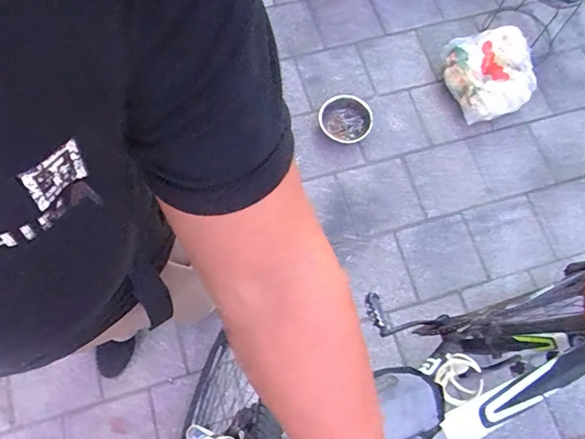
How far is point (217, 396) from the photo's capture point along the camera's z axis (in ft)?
3.698

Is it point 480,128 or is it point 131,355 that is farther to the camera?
point 480,128

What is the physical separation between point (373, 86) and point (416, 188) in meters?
0.416

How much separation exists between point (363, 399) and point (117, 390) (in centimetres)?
112.4

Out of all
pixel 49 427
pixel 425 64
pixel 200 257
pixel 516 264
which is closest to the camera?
pixel 200 257

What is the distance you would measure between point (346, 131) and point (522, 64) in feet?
2.014

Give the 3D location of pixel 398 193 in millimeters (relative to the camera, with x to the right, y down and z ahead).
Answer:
(367, -89, 1473)

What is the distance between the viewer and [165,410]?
4.010 feet

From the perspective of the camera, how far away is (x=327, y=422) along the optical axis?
0.282m

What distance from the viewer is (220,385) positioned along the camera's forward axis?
1.132 metres

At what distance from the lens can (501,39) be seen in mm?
1412

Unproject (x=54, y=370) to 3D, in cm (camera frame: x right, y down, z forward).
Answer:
(-68.0, 42.9, 121.7)

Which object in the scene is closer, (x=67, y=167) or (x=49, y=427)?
(x=67, y=167)

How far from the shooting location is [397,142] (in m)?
1.514

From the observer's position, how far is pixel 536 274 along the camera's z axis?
1.385 meters

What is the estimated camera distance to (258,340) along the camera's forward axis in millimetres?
283

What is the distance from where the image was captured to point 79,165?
0.204m

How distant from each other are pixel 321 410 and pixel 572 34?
6.788ft

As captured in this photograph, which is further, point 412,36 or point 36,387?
point 412,36

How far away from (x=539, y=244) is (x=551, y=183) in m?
0.244

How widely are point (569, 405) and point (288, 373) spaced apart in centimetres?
137.6

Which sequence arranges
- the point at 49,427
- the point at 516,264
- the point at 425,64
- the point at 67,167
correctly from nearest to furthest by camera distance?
1. the point at 67,167
2. the point at 49,427
3. the point at 516,264
4. the point at 425,64

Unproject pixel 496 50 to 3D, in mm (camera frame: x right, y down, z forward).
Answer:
(671, -557, 1406)
